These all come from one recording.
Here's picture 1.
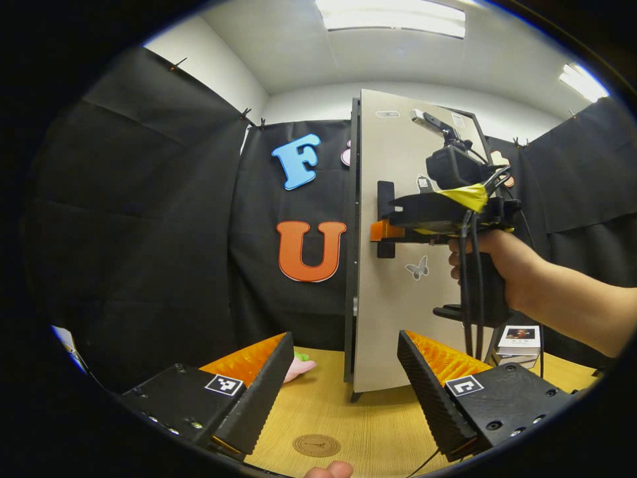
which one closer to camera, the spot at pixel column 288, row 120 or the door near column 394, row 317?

door near column 394, row 317

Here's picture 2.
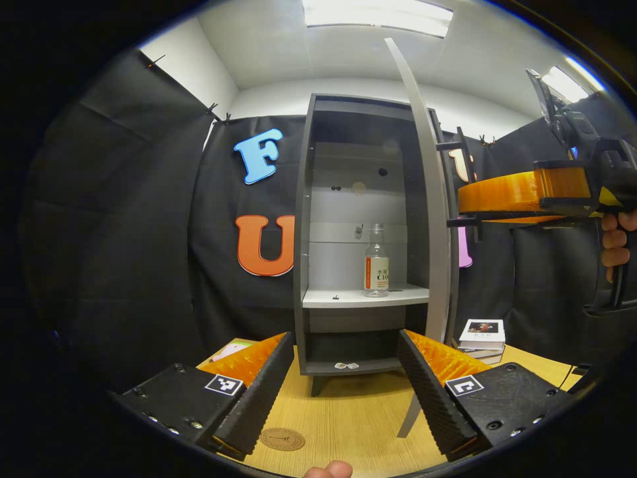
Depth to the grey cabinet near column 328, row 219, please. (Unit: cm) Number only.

70.6

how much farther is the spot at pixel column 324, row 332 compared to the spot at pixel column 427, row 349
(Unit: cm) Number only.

54.6

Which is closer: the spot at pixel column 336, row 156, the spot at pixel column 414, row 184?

spot at pixel column 414, row 184

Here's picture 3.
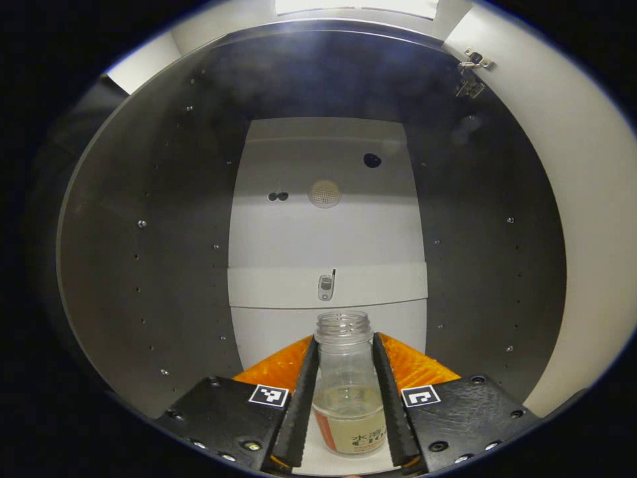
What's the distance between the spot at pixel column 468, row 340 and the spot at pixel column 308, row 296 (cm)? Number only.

24.2

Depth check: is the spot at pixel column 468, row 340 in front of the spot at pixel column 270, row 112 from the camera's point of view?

Yes.

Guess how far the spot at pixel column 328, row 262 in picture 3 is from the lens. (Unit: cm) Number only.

32.4

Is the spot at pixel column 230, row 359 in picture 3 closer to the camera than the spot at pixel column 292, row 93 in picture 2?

Yes.

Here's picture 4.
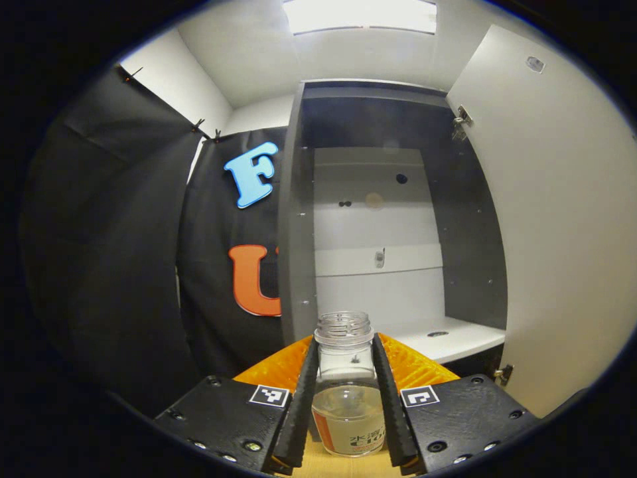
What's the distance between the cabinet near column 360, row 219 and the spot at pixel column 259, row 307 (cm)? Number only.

48.3

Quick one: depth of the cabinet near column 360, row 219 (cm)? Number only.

53.8

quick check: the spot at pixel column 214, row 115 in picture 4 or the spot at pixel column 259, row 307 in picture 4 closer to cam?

spot at pixel column 259, row 307 in picture 4

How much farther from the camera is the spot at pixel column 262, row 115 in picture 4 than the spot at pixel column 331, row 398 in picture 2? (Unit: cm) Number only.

104.6

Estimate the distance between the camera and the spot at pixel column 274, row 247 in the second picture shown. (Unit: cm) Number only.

87.9

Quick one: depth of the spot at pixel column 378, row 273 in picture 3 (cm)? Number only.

31.8

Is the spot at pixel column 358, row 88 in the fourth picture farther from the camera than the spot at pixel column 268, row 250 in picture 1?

No.

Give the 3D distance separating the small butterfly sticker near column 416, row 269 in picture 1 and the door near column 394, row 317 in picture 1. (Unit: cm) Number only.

11.7

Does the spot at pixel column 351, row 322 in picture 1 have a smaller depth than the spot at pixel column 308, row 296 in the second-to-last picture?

No.

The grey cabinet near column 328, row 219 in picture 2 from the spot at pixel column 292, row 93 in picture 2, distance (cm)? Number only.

154.9

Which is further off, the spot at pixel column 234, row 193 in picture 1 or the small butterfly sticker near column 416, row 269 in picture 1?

spot at pixel column 234, row 193 in picture 1

